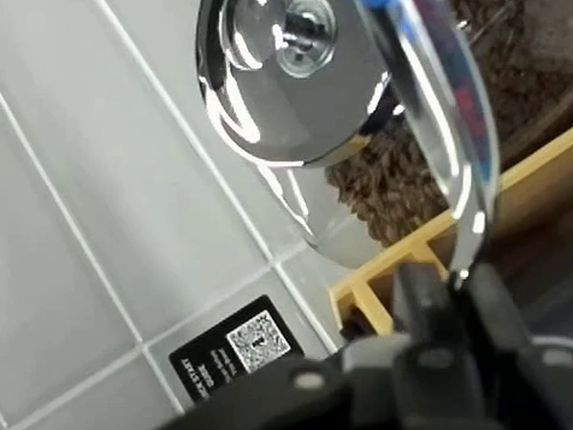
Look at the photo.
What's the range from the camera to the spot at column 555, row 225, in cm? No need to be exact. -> 52 centimeters
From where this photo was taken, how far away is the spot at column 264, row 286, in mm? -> 581 millimeters
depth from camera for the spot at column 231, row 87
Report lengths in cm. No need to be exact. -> 42 centimeters
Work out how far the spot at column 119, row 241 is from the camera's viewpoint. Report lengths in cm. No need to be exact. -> 61 centimeters
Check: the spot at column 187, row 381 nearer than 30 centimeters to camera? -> nope
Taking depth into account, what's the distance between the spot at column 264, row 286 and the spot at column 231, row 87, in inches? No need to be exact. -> 8 inches
